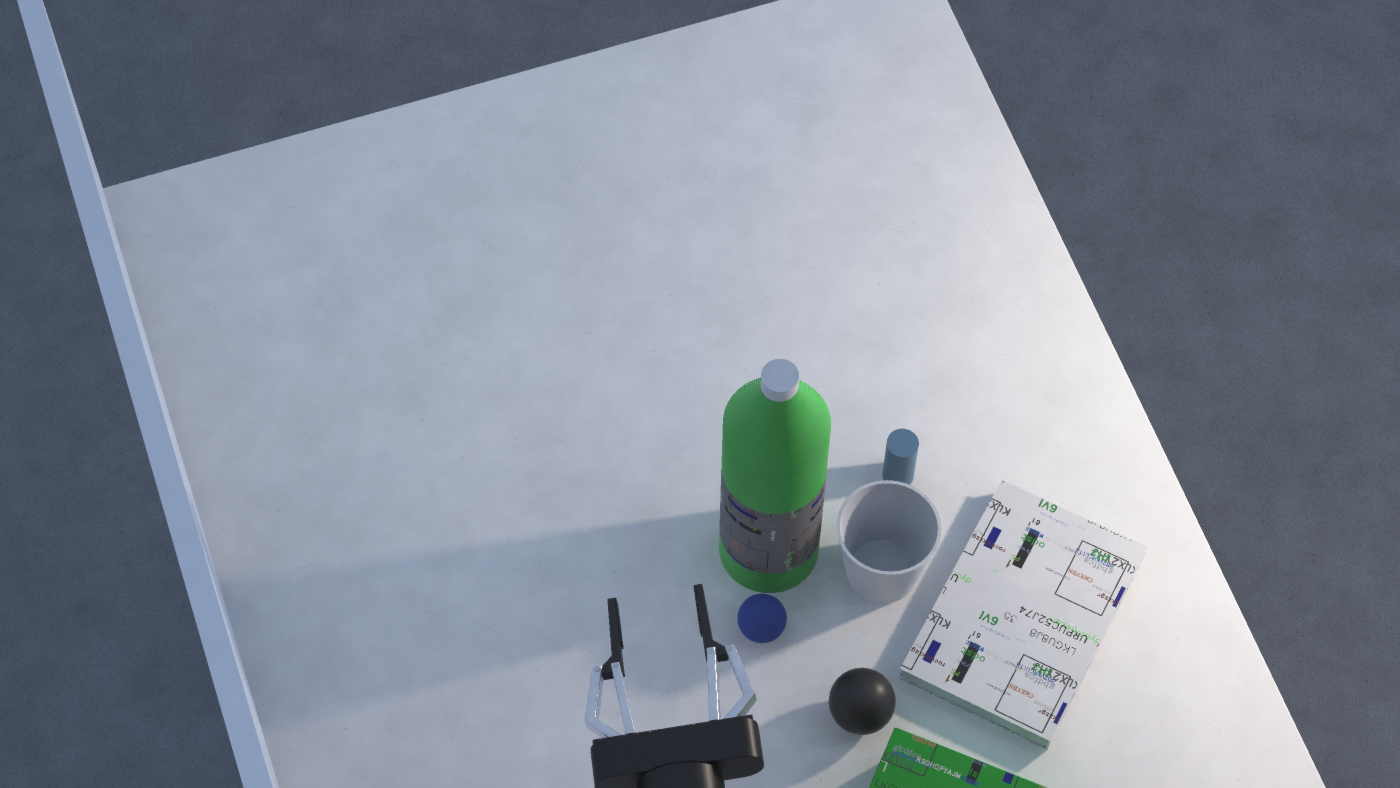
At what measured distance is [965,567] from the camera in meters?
2.496

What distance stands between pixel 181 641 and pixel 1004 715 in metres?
1.284

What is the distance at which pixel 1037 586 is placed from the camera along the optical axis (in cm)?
248.8

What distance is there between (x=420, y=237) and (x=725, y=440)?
0.492 meters

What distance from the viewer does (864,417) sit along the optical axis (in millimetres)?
2590

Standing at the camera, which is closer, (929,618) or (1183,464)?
(929,618)

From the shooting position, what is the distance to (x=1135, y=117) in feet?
12.289

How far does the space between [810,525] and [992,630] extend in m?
0.190

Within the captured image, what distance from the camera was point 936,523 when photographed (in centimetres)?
244.5

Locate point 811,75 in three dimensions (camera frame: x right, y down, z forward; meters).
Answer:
(0.108, -0.308, 2.772)

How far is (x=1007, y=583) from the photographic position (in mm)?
2489

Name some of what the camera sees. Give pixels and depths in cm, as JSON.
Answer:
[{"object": "cylinder", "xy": [900, 456], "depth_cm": 250.2}]

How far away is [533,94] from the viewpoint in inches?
108.61

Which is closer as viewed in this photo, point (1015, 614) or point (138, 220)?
point (1015, 614)

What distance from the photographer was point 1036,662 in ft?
8.049

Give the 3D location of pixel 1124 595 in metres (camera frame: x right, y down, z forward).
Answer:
(0.370, 0.176, 2.497)

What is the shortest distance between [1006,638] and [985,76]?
4.786 ft

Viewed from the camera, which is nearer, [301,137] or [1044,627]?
[1044,627]
